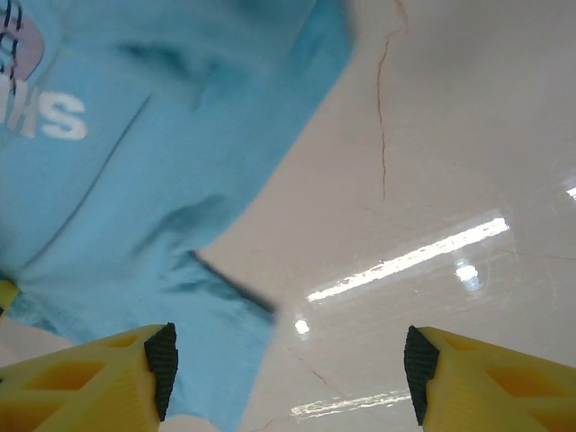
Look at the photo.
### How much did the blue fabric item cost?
Can't tell from the photo.

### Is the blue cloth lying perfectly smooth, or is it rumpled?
It is rumpled, with visible creases and folds.

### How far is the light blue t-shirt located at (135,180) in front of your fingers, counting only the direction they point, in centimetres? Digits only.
14.6

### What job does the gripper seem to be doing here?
Apparently handling or folding a garment.

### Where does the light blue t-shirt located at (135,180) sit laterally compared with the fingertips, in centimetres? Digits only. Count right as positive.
-10.1

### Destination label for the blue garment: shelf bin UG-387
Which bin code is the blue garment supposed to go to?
UG-387

